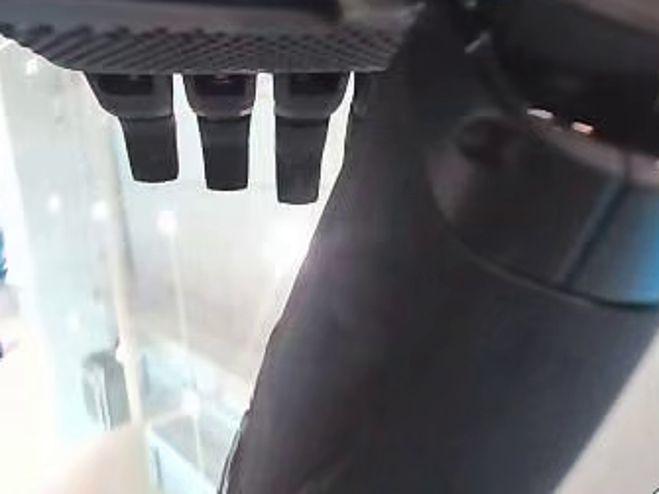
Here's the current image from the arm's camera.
Input: depth from camera for pixel (327, 339)
Output: Estimated at 7.1 centimetres.
Input: If you stretched a string from pixel (323, 215) straight to pixel (87, 30), how long would it be?
Output: Around 3.5 centimetres.
Input: how far apart pixel (370, 313) and pixel (327, 339)
Output: Roughly 0.7 centimetres.
Input: Check: pixel (360, 467) nearer than 20 centimetres to camera? Answer yes or no.
Output: Yes.
Input: I want to know how far pixel (604, 341) is from the camera.
Output: The depth is 5.8 centimetres.
Input: What's the distance from my viewpoint to pixel (370, 313)?
Output: Estimated at 6.6 centimetres.
Input: What depth does the camera see pixel (323, 215) at?
Output: Maybe 7.3 centimetres.
Input: distance from camera to pixel (87, 30)?
Output: Approximately 6.6 centimetres.
